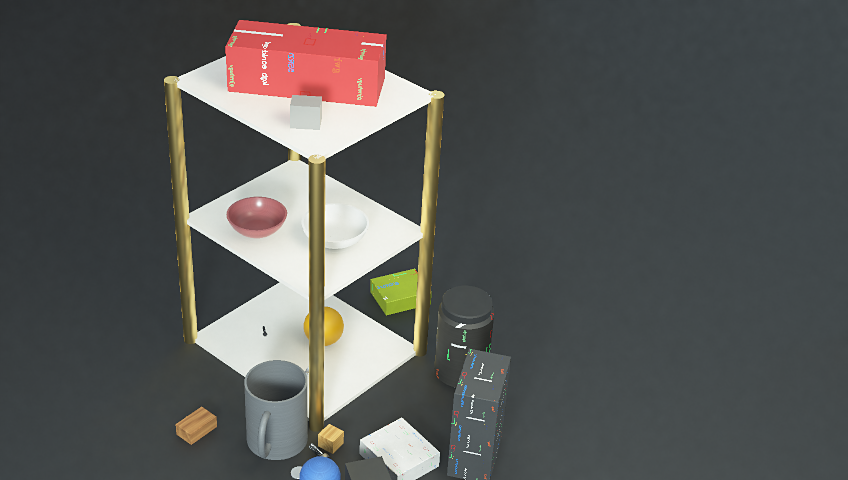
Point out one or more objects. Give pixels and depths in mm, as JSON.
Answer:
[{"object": "box", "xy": [306, 62], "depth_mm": 1705}, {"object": "jar", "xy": [461, 330], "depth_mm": 1905}]

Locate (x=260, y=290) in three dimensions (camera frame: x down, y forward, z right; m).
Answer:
(0.083, 2.146, -0.270)

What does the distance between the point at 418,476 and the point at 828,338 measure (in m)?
0.750

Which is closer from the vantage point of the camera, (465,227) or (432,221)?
(432,221)

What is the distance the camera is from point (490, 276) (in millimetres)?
2208

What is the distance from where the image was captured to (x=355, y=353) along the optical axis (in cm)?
202.2

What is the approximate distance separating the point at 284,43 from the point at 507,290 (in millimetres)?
661

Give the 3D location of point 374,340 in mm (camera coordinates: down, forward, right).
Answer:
(158, 2049, -78)

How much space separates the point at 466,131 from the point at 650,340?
26.74 inches

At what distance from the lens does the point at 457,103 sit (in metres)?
2.670

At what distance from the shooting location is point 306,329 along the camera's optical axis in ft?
6.587

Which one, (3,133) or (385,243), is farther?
(3,133)

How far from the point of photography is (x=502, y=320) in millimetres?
2115

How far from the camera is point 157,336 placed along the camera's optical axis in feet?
6.695

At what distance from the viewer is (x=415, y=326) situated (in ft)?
6.578

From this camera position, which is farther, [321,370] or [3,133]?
[3,133]

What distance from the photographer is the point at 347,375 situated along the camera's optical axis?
6.497 feet

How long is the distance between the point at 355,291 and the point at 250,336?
20.7 cm
